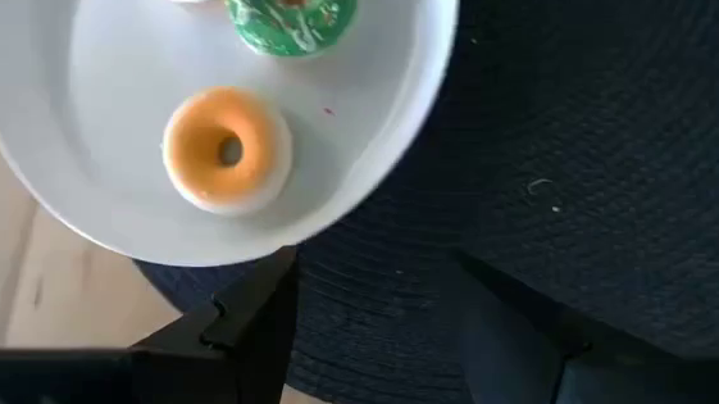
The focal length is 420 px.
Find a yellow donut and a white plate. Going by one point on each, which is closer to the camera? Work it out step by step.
Yellow donut: pixel (224, 114), depth ≈ 15.4 cm
White plate: pixel (94, 53), depth ≈ 18.1 cm
Comparison: 15.4 < 18.1
Answer: yellow donut
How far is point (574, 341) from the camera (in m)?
0.06
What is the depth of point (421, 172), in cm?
16.1
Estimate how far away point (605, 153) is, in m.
0.15
